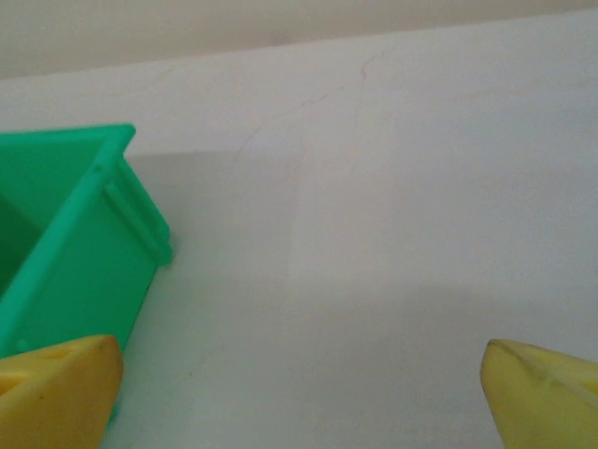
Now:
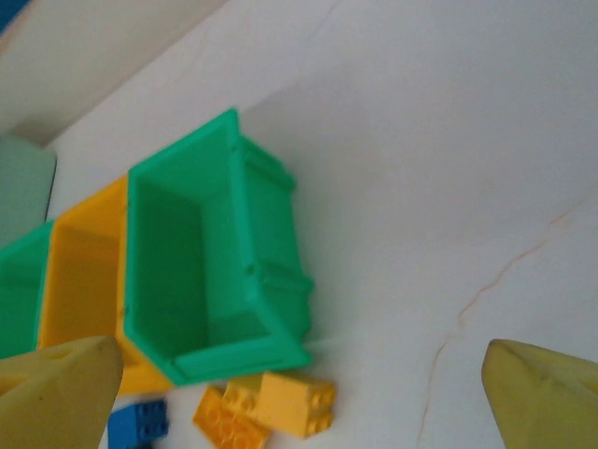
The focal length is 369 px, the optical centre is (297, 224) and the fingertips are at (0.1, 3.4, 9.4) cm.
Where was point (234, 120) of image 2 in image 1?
[123, 139]
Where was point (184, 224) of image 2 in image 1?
out of view
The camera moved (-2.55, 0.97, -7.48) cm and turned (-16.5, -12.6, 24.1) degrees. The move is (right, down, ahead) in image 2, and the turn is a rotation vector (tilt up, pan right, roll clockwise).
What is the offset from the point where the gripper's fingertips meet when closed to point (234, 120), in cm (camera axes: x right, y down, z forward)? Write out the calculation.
In image 1: (123, 139)
Lens distortion: small
With the camera's turn undone = (123, 139) rotated by (16.5, 12.6, -24.1) degrees = (162, 98)
Disparity in x = 162 - 234 = -72 px
Pixels from centre = 162 - 297 = -135 px
Depth = (focal length * move right - pixels from centre * move ahead) / disparity = (369 * (-2.55) - (-135) * (-7.48)) / (-72) = (-940.95 - 1009.8) / (-72) = -1950.75 / (-72) = 27.1 cm
Right of the camera = (x - centre x) * depth / focal length = (234 - 297) * 27.1 / 369 = -4.6 cm
Down from the camera = (y - centre y) * depth / focal length = (120 - 224) * 27.1 / 369 = -7.6 cm
From the fingertips = (right, down, depth) - fingertips = (-4.6, -7.6, 27.1) - (0.1, 3.4, 9.4) = (-4.7, -11.0, 17.7) cm
Between the fingers? no
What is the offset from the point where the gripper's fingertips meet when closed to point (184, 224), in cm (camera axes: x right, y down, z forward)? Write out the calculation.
In image 1: out of view, so can't triangulate
Estimated depth: about 33.9 cm
Right of the camera = (x - centre x) * depth / focal length = (184 - 297) * 33.9 / 369 = -10.4 cm
Down from the camera = (y - centre y) * depth / focal length = (224 - 224) * 33.9 / 369 = 0.0 cm
From the fingertips = (right, down, depth) - fingertips = (-10.4, 0.0, 33.9) - (0.1, 3.4, 9.4) = (-10.5, -3.4, 24.5) cm
Between the fingers? no
